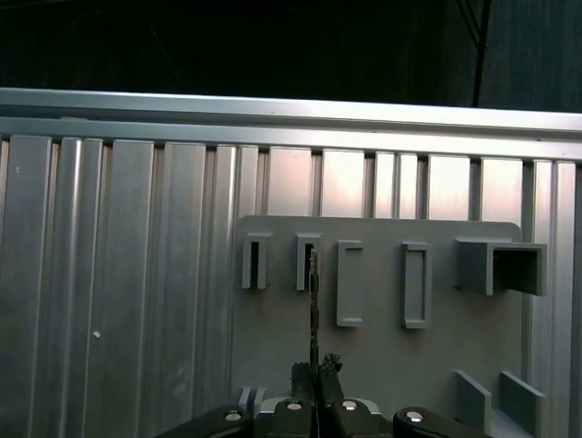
> How far apart are pixel (255, 301) and pixel (15, 341) in real space, point to point? (Unit: centimeters)
18.3 cm
> I need to know which is nearer the camera, pixel (497, 164) or pixel (365, 17).
pixel (497, 164)
> What's the z-distance of pixel (255, 358) from the camera? (Unit: centimeters)
26.1 cm
> What's the range from the camera to pixel (15, 341)? (Unit: centimeters)
26.6 cm
